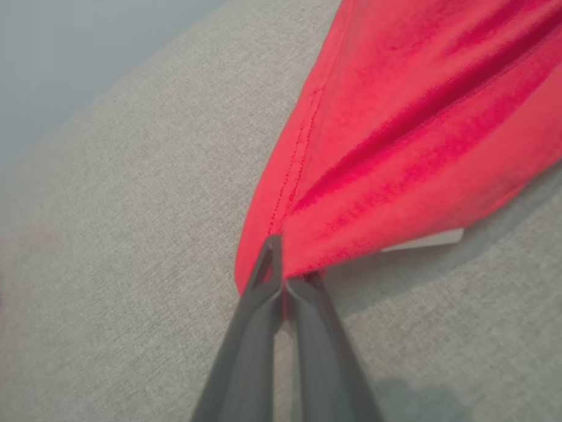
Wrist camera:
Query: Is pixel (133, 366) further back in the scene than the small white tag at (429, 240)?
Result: yep
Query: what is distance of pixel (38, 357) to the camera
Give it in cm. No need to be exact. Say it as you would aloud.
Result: sixteen centimetres
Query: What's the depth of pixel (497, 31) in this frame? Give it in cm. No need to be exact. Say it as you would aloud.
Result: twelve centimetres
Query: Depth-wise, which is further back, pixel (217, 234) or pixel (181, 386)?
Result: pixel (217, 234)
